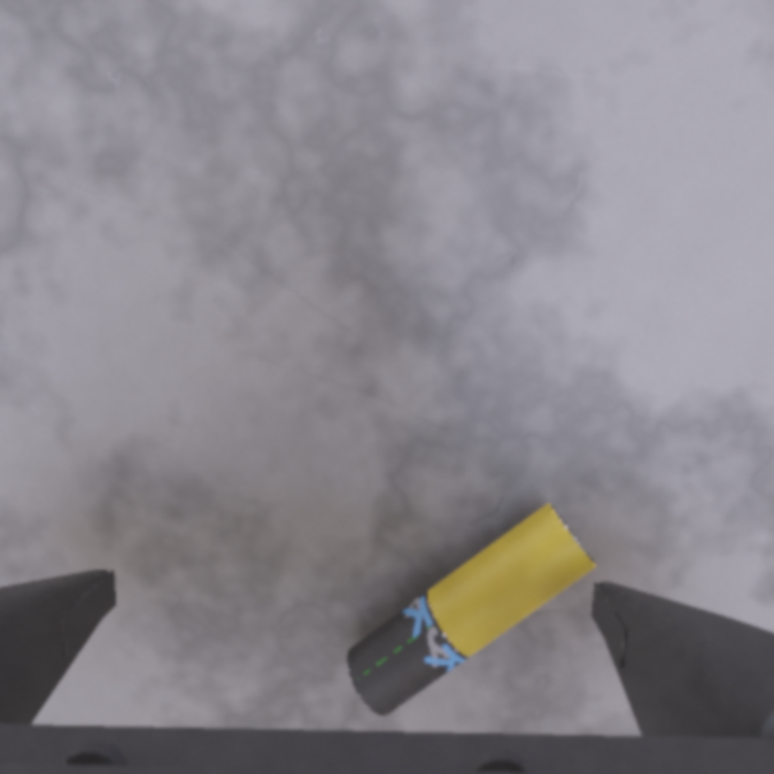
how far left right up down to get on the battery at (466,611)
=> Right: 2.0 cm; down: 0.5 cm.
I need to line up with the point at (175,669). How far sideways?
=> Left: 4.0 cm.
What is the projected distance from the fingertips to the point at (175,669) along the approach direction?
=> 1.6 cm.
